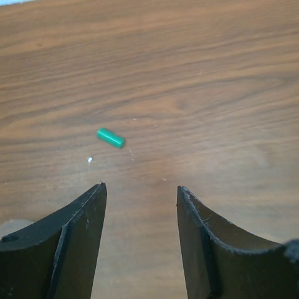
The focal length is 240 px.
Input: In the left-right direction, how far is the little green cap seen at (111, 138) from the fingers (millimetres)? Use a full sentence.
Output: The left/right displacement of the little green cap seen at (111, 138) relative to the tool tip is 39mm left.
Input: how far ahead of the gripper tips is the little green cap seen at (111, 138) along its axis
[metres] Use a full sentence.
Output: Measured along the approach axis, the fingertips are short of the little green cap seen at (111, 138) by 0.113m.
